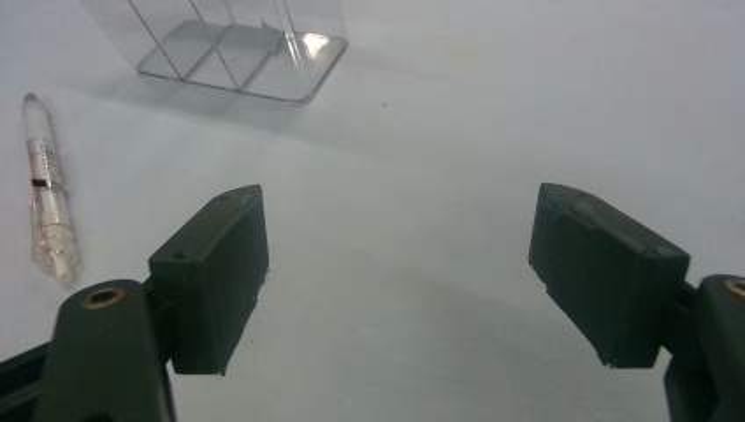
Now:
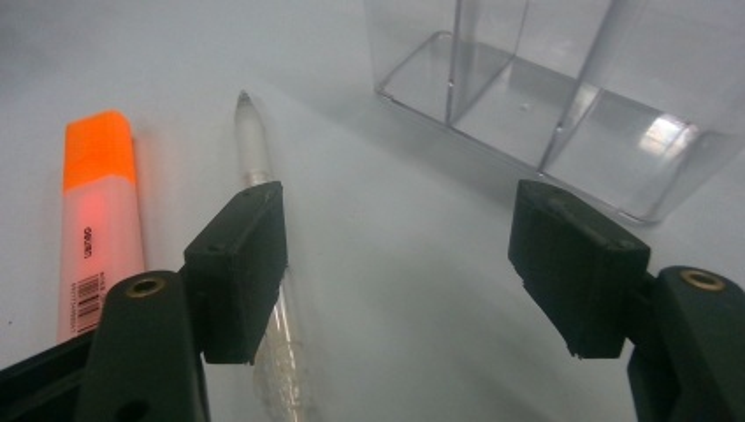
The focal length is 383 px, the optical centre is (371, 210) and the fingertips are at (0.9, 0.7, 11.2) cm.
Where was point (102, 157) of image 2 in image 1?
out of view
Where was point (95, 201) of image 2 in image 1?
out of view
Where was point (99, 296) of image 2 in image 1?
out of view
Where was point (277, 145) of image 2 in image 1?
[60, 123]
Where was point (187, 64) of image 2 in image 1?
out of view
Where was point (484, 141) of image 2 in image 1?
[206, 83]
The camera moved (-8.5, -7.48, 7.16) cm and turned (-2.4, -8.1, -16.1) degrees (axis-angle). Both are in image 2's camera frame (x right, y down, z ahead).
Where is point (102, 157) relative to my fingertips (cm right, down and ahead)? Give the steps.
Match in image 1: out of view, so can't triangulate
Estimated depth ≈ 15.0 cm
Right of the camera = (x - centre x) * depth / focal length = (102 - 371) * 15.0 / 383 = -10.5 cm
Down from the camera = (y - centre y) * depth / focal length = (157 - 210) * 15.0 / 383 = -2.1 cm
From the fingertips = (right, down, depth) - fingertips = (-10.5, -2.1, 15.0) - (0.9, 0.7, 11.2) = (-11.4, -2.8, 3.8) cm
Between the fingers? no
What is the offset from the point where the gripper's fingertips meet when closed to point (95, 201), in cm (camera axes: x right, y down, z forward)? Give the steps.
Match in image 1: out of view, so can't triangulate
Estimated depth ≈ 13.9 cm
Right of the camera = (x - centre x) * depth / focal length = (95 - 371) * 13.9 / 383 = -10.0 cm
Down from the camera = (y - centre y) * depth / focal length = (201 - 210) * 13.9 / 383 = -0.3 cm
From the fingertips = (right, down, depth) - fingertips = (-10.0, -0.3, 13.9) - (0.9, 0.7, 11.2) = (-10.9, -1.0, 2.7) cm
Between the fingers? no
